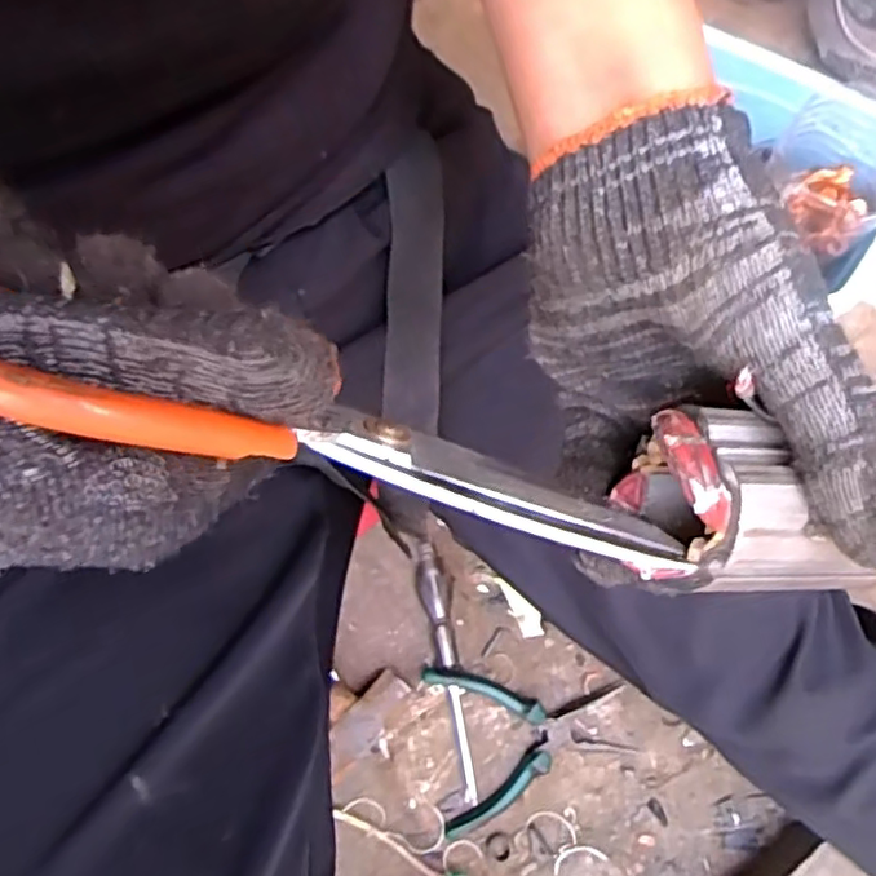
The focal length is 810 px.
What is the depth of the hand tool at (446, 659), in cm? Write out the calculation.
Opposite edges: (419, 540), (478, 804)
Actual size across the view ≈ 22.5 cm
Size in pixels = sqrt((478 - 419)^2 + (804 - 540)^2) = 271 px
Distance from the camera = focal length * actual size / size in pixels = 810 * 22.5 / 271 = 67.3 cm
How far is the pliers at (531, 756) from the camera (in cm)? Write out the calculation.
Opposite edges: (424, 684), (622, 684)
Actual size across the view ≈ 15.8 cm
Size in pixels = 622 - 424 = 198 px
Distance from the camera = focal length * actual size / size in pixels = 810 * 15.8 / 198 = 64.6 cm
